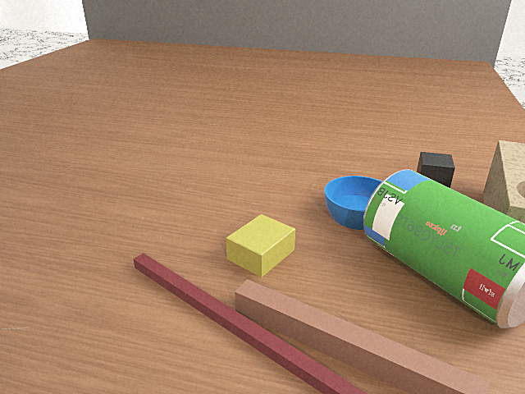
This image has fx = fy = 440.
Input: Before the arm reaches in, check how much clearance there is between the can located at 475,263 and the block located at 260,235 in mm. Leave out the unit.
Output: 54
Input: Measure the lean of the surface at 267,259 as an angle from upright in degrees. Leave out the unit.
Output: 0
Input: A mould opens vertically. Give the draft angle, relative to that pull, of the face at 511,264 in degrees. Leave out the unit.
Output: 45
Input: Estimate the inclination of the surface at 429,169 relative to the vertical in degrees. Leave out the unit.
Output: 1
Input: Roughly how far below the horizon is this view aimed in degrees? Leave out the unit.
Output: 30
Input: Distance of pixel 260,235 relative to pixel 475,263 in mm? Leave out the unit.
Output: 152
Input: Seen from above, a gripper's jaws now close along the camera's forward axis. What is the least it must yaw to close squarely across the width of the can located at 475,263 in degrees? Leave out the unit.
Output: 56
